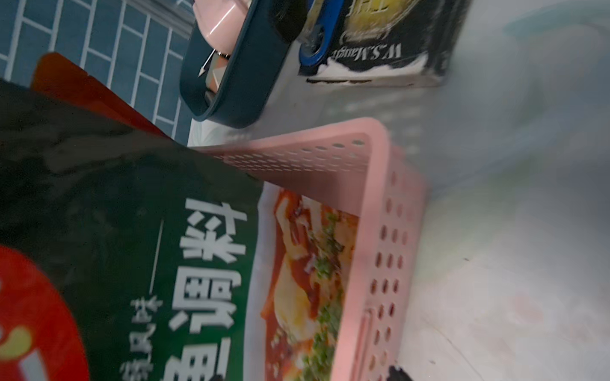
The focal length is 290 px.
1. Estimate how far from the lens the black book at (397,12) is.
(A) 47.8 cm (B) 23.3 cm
(B) 23.3 cm
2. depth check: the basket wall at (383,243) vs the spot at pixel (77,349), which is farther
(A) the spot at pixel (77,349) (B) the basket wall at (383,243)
(B) the basket wall at (383,243)
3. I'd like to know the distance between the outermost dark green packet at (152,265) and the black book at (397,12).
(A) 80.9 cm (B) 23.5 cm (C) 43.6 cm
(B) 23.5 cm
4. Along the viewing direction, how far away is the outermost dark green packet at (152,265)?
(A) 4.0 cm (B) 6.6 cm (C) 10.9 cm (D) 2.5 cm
(C) 10.9 cm
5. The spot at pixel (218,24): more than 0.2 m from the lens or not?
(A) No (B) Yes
(B) Yes
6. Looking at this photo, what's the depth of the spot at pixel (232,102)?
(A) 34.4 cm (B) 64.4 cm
(A) 34.4 cm
